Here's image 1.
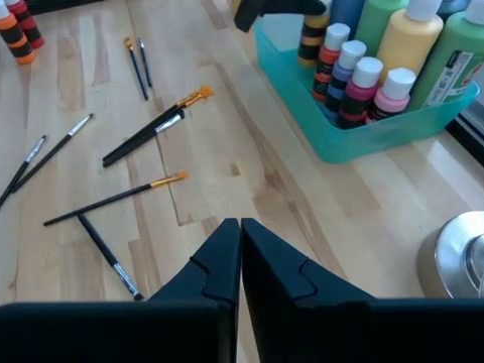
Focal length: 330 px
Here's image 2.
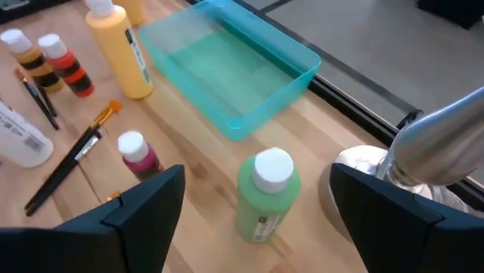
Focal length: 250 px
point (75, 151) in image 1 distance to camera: 16.3in
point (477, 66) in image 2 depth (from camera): 69.7in
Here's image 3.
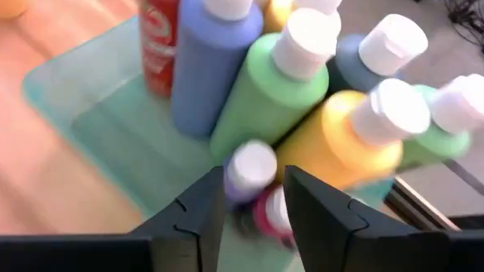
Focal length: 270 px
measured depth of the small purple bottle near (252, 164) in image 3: 6.3in
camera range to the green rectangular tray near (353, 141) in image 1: 14.7in
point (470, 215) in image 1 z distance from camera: 12.8in
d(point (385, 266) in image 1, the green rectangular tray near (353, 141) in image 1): 5.3in
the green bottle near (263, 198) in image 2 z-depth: 7.2in
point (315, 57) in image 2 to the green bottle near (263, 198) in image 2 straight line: 11.0in
